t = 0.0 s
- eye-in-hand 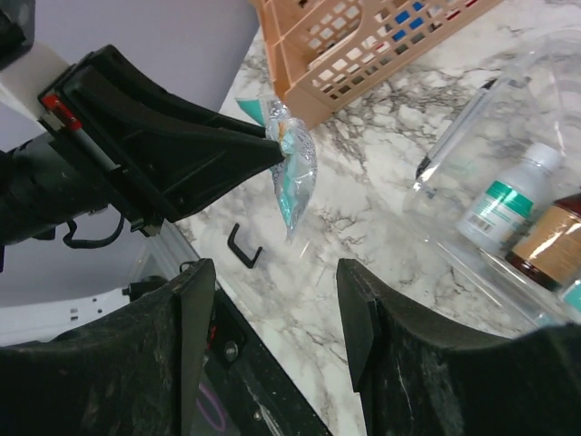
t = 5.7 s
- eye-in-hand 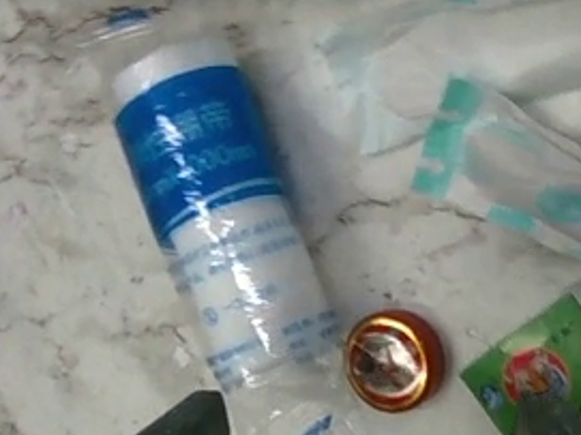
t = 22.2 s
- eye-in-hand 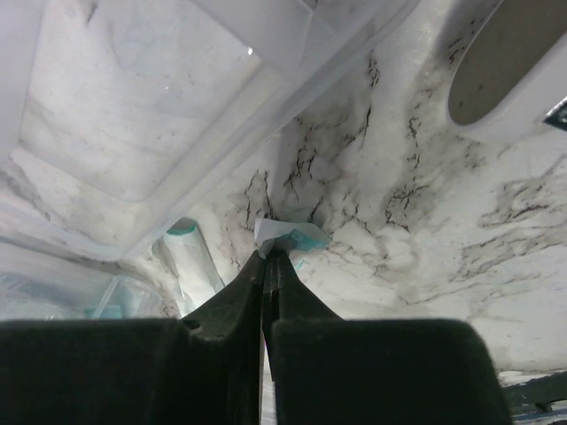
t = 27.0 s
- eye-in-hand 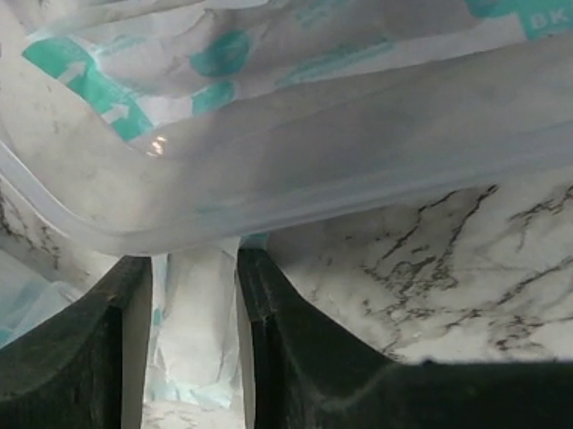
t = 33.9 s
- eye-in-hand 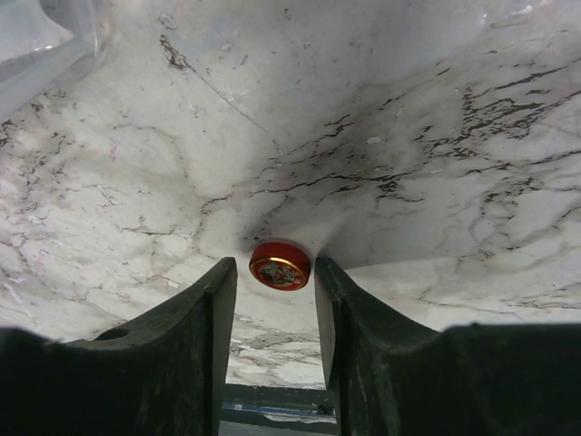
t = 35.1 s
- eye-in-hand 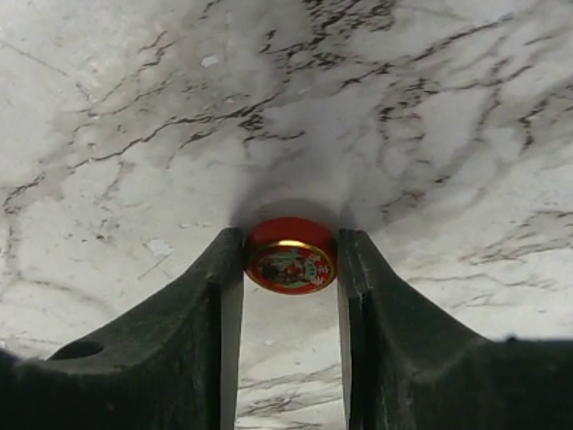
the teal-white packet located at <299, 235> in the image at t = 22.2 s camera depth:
140 millimeters
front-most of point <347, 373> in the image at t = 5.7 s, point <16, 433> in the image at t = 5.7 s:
point <347, 373> in the image at t = 5.7 s
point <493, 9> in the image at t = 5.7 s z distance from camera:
186 millimeters
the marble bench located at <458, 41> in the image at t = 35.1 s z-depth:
109 millimeters
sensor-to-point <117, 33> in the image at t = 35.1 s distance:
110 millimeters
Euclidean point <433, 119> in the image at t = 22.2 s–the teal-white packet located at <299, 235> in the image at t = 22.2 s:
67 millimeters
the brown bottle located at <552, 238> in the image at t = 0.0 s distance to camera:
277 millimeters
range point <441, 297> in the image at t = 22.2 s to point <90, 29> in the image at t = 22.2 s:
173 millimeters
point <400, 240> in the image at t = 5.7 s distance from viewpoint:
210 millimeters
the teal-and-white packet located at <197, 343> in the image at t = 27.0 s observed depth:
184 millimeters
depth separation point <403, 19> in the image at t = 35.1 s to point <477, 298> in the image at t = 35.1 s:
69 millimeters
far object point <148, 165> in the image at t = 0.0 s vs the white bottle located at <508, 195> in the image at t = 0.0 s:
the white bottle located at <508, 195> in the image at t = 0.0 s
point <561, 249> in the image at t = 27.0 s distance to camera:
118 millimeters
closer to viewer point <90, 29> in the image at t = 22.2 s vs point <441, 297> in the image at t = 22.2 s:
point <90, 29> in the image at t = 22.2 s
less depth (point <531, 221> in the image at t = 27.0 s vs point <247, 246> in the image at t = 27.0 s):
point <531, 221> in the image at t = 27.0 s
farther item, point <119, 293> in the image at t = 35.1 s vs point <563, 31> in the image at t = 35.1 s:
point <119, 293> in the image at t = 35.1 s
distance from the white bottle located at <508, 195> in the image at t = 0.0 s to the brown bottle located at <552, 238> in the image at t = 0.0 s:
47 millimeters
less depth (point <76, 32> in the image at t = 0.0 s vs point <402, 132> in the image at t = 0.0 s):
point <402, 132> in the image at t = 0.0 s
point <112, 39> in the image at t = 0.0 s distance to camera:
563 millimeters
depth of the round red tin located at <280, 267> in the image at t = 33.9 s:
145 millimeters
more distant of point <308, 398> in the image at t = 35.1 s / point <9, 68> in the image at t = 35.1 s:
point <308, 398> in the image at t = 35.1 s
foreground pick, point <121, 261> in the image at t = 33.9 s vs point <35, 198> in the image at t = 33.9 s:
point <35, 198> in the image at t = 33.9 s
